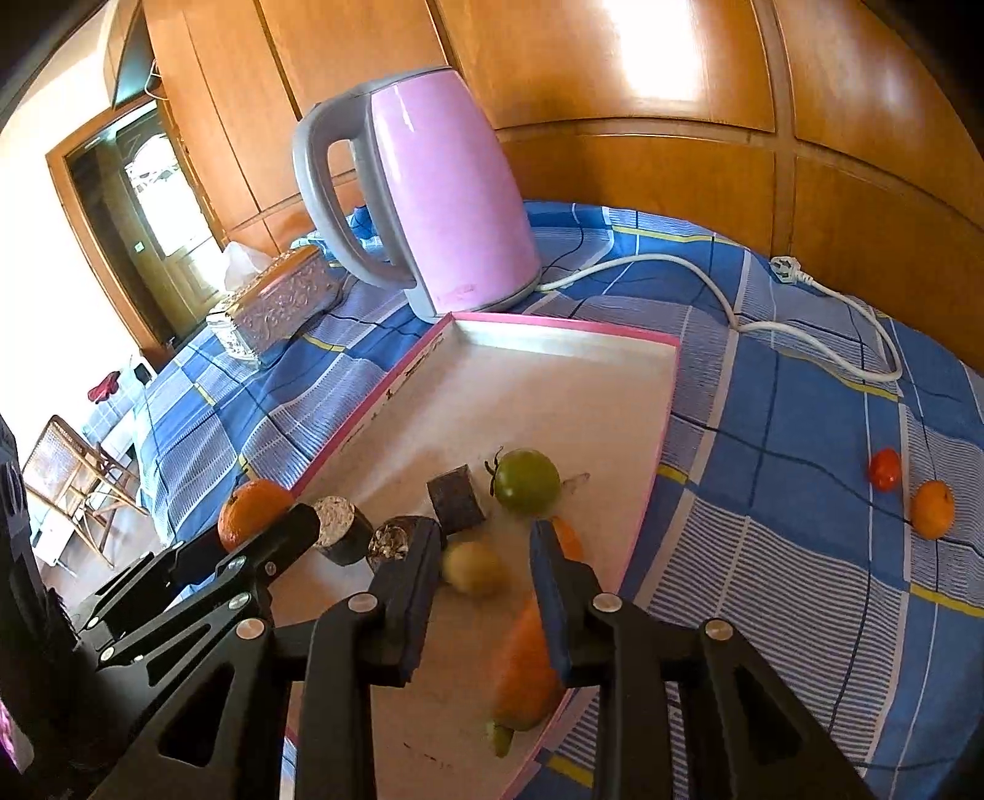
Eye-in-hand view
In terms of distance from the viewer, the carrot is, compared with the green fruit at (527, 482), closer.
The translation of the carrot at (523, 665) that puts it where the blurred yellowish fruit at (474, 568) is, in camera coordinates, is 1.9 centimetres to the left, 2.6 centimetres up and 4.0 centimetres forward.
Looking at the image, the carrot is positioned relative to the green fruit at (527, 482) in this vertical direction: down.
